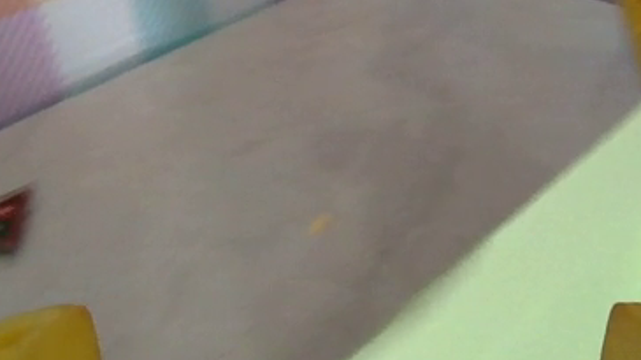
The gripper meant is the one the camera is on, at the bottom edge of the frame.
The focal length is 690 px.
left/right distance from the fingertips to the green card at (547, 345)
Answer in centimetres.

right by 5.8

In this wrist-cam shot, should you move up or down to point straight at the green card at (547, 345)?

down

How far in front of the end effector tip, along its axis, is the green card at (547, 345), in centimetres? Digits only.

7.6

